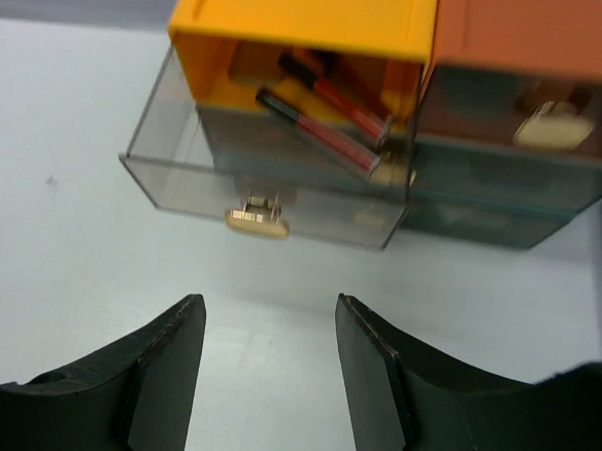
8cm forward along the gripper axis — would that still leave it short of the gold handle @ <550, 126>? (yes/no) Yes
My fingers vs the gold handle @ <550, 126>: how far apart, left to right? Right: 17.9cm
